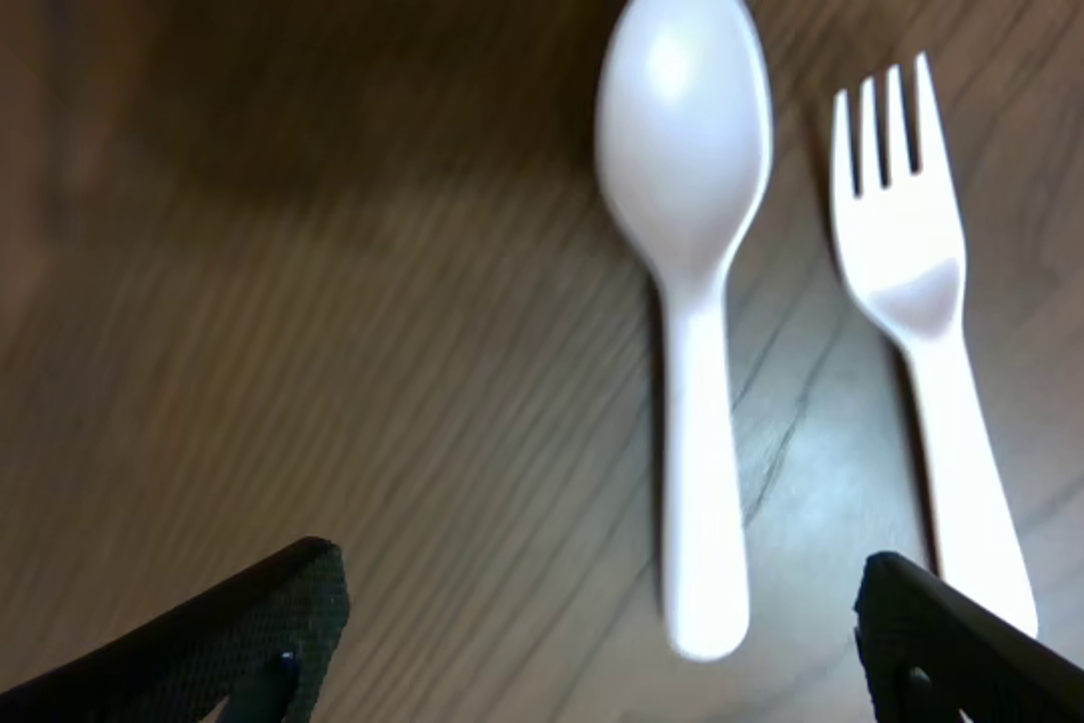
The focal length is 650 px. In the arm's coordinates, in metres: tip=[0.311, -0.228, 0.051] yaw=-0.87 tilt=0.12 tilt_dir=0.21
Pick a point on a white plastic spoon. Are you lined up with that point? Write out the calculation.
White plastic spoon: pixel (685, 103)
Where the gripper would land: (582, 427)
Error right in the picture ≈ 0.020 m
Error up in the picture ≈ 0.071 m
Picture right, in the arm's axes = (cos(yaw), sin(yaw)) = (cos(-0.87), sin(-0.87)) = (0.645, -0.764)
Picture up, in the arm's axes = (-sin(yaw), cos(yaw)) = (0.764, 0.645)
Move = error right × picture right + error up × picture up = 0.020 × (0.645, -0.764) + 0.071 × (0.764, 0.645) = (0.067, 0.031) m
Goal = tip + move = (0.311, -0.228) + (0.067, 0.031) = (0.378, -0.197) m
Length of the move = √(0.067² + 0.031²) = 0.074 m
Lined up (within 0.02 m)? 0.074 ≥ 0.02, so no
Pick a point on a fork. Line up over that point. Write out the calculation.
Fork: pixel (898, 227)
Where the gripper would land: (582, 427)
Error right in the picture ≈ 0.064 m
Error up in the picture ≈ 0.047 m
Picture right, in the arm's axes = (cos(yaw), sin(yaw)) = (cos(-0.87), sin(-0.87)) = (0.645, -0.764)
Picture up, in the arm's axes = (-sin(yaw), cos(yaw)) = (0.764, 0.645)
Move = error right × picture right + error up × picture up = 0.064 × (0.645, -0.764) + 0.047 × (0.764, 0.645) = (0.077, -0.019) m
Goal = tip + move = (0.311, -0.228) + (0.077, -0.019) = (0.388, -0.247) m
Length of the move = √(0.077² + (-0.019)²) = 0.079 m
Lined up already (within 0.02 m)? 0.079 ≥ 0.02, so no
